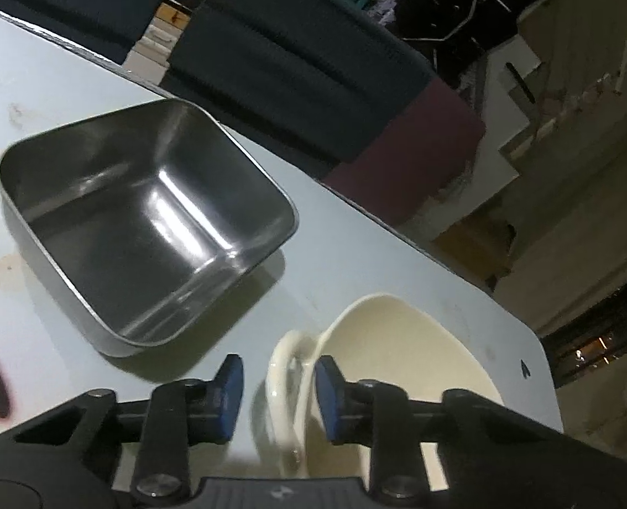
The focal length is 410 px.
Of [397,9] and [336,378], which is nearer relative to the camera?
[336,378]

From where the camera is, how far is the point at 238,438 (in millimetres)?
178

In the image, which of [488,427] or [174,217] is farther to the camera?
[174,217]

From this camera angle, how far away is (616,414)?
1589 millimetres

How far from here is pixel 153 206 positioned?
0.736 feet

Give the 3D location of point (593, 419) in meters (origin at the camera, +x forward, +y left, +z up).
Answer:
(1.716, -1.523, -0.852)

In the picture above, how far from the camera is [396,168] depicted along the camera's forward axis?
186.9 centimetres

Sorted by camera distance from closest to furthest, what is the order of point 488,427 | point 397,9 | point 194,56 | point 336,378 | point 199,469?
point 488,427 → point 336,378 → point 199,469 → point 194,56 → point 397,9

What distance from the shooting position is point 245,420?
18.7cm

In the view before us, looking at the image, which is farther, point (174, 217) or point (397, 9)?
point (397, 9)

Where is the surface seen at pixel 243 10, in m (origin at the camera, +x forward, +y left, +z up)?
(0.535, 0.098, 0.365)

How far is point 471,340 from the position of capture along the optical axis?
391mm

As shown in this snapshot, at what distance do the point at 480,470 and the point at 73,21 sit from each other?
29.66 inches

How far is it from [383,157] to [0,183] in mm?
1778

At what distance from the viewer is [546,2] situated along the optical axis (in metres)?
1.354

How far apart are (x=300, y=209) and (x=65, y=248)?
0.599ft

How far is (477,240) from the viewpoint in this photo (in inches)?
100.60

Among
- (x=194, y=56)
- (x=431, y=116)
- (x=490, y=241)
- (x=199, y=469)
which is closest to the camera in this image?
(x=199, y=469)

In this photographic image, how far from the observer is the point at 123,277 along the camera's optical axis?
0.190 metres

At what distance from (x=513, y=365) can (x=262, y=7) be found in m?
0.589

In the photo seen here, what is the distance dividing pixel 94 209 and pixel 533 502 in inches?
8.59

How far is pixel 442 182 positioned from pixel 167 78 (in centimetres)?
169.0

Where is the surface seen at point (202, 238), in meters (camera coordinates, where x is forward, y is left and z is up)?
(0.237, 0.065, 0.010)
